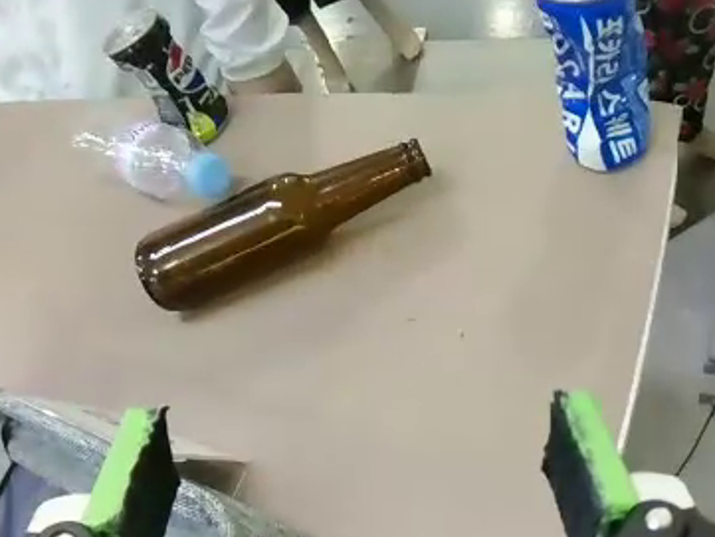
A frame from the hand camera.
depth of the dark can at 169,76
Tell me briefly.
In camera coordinates, the dark can at 169,76 has a depth of 51.5 cm.
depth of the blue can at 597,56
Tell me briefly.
In camera coordinates, the blue can at 597,56 has a depth of 33.6 cm.
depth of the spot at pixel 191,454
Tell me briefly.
In camera coordinates, the spot at pixel 191,454 has a depth of 39.3 cm.
